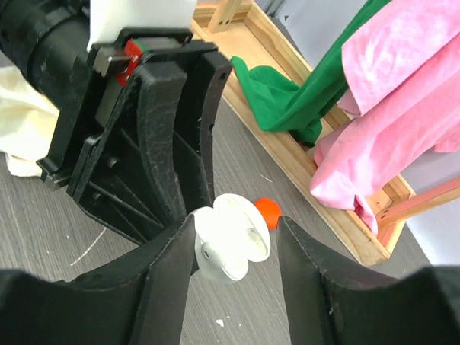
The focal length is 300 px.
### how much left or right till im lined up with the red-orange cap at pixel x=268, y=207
right: 4.6 cm

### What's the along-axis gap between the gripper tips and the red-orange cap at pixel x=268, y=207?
roughly 18.4 cm

